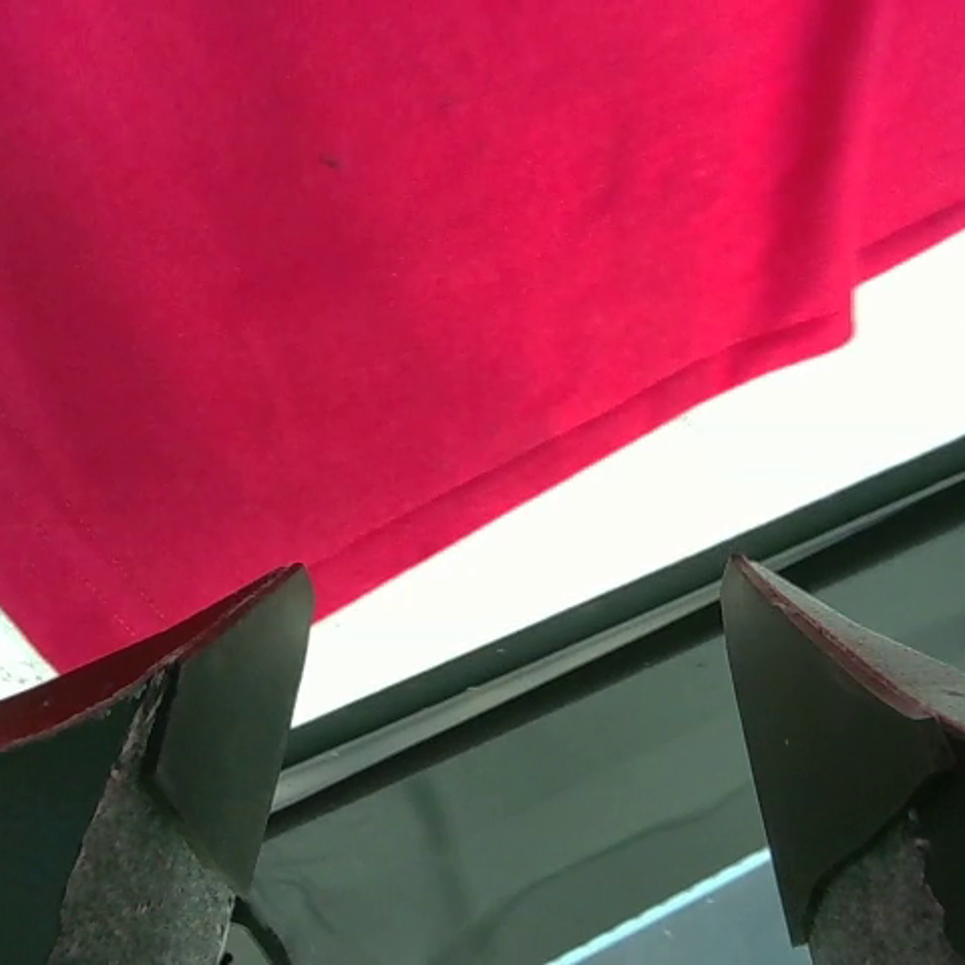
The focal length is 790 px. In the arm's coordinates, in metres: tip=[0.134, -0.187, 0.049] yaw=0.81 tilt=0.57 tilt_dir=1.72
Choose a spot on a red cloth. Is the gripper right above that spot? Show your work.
Red cloth: pixel (248, 286)
Where the gripper would land: (448, 497)
Offset right in the image: about -0.037 m
Offset up in the image: about 0.052 m
Image right, in the arm's axes = (cos(yaw), sin(yaw)) = (cos(0.81), sin(0.81)) = (0.689, 0.724)
Image up, in the arm's axes = (-sin(yaw), cos(yaw)) = (-0.724, 0.689)
Move = offset right * image right + offset up * image up = -0.037 * (0.689, 0.724) + 0.052 * (-0.724, 0.689) = (-0.063, 0.009) m
New position = tip + move = (0.134, -0.187) + (-0.063, 0.009) = (0.071, -0.178) m
Distance to move = sqrt((-0.063)^2 + 0.009^2) = 0.064 m
Lined up (within 0.02 m)? 0.064 >= 0.02, so no
